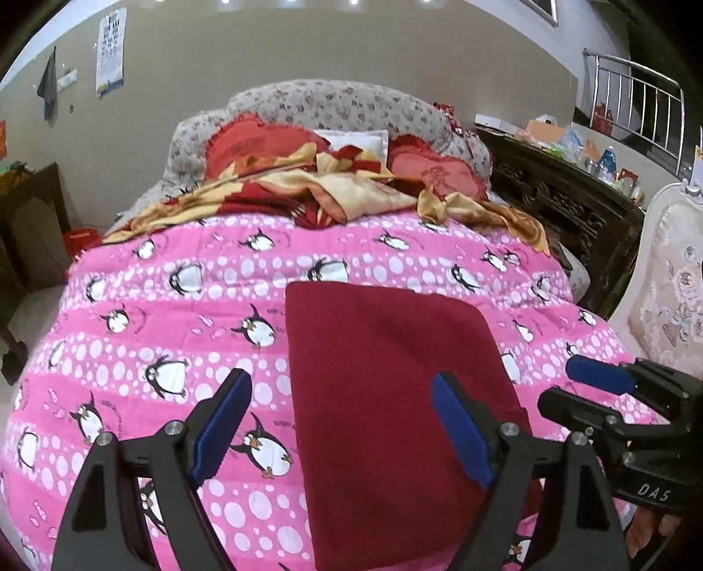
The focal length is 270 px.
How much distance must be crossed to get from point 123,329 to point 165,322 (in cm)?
6.0

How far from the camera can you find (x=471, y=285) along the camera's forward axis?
0.341 m

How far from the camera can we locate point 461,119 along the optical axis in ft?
3.698

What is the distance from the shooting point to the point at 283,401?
23.8 centimetres

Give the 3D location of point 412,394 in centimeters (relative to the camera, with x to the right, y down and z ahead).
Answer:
(5.7, 7.3, 19.7)

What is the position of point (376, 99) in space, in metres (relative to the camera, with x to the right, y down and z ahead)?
(0.137, -0.751, 0.796)

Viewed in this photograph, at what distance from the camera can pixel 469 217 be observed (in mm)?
556

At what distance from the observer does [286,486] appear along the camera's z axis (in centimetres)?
17.8

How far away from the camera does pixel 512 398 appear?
0.590 feet

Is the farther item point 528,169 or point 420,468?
point 528,169

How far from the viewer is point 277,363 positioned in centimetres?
26.9

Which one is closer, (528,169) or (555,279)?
(555,279)

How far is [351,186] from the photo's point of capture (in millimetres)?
416

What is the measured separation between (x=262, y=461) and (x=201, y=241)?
304mm

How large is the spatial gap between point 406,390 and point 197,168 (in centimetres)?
95.9

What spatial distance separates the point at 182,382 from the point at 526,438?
28.3 centimetres

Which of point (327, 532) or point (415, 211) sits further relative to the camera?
point (415, 211)

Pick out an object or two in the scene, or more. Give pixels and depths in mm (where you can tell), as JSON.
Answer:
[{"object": "flowered headboard", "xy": [334, 101], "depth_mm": 776}, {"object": "bed", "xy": [132, 352], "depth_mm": 236}, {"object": "dark red garment", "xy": [387, 395], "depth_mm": 196}, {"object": "white pillow", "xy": [356, 141]}, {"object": "dark carved cabinet", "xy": [563, 198]}]
